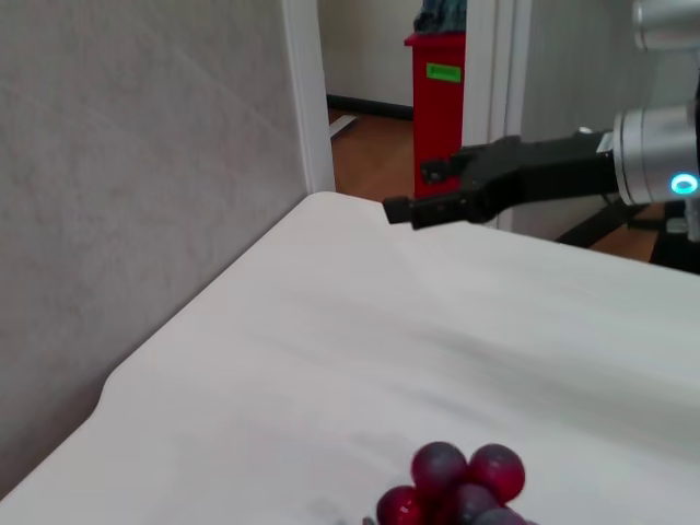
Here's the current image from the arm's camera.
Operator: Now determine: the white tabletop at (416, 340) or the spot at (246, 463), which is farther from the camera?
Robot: the white tabletop at (416, 340)
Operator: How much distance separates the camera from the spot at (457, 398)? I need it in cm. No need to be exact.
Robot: 59 cm
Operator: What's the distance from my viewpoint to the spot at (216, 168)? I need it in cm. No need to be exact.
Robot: 74 cm
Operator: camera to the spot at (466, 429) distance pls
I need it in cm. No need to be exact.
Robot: 57 cm
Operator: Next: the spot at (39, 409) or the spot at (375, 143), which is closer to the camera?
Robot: the spot at (39, 409)
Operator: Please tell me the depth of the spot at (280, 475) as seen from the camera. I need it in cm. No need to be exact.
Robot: 54 cm
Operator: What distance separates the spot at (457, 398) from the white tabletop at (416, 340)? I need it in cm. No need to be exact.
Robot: 8 cm
